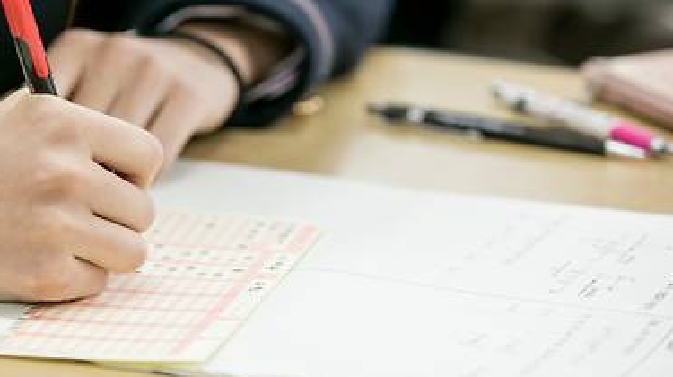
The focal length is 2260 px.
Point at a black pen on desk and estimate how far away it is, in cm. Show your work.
Location: (503, 131)
Edge pixels: (367, 106), (643, 153)
Apparent span = sqrt((643 - 367)^2 + (153 - 106)^2) = 280 px
Actual span ≈ 13.3 cm
Depth = focal length * actual span / apparent span = 2260 * 13.3 / 280 = 107.3 cm
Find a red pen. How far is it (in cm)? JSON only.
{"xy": [22, 26], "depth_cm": 87.9}
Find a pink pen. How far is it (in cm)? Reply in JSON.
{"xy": [580, 117], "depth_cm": 108.5}
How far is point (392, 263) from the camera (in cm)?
89.6
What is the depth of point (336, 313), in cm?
84.6
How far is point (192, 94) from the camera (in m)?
1.04
